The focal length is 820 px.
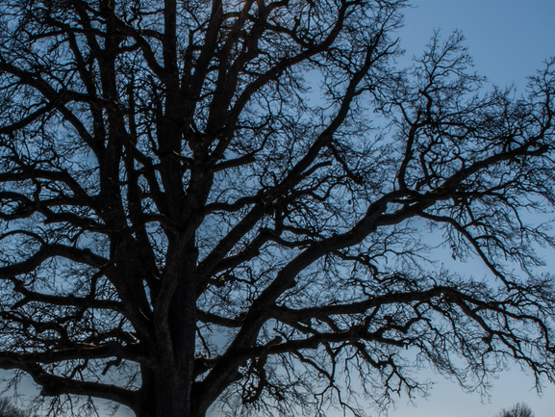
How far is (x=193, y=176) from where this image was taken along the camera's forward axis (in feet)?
55.1

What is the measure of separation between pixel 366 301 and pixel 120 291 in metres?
5.69

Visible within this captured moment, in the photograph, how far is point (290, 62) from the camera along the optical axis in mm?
18416

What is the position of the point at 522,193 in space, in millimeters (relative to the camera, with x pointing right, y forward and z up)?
(5235, 18800, 299)

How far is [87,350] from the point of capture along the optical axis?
17.4 m

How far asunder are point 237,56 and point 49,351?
25.7 feet

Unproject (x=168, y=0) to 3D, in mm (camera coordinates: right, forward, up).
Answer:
(-2569, 18949, 4750)

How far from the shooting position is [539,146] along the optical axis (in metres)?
18.5

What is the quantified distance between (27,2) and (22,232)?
15.4 ft

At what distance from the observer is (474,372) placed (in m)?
19.1

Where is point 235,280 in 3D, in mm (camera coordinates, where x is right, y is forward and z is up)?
(-1155, 20942, -1853)

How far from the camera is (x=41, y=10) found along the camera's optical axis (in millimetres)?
16412

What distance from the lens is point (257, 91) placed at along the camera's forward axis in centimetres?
1878

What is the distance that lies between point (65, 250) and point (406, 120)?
25.6 feet

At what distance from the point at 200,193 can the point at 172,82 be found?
2508 mm

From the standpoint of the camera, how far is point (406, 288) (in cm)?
1957

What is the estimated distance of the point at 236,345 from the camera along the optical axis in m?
18.6

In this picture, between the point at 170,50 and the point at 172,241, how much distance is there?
193 inches
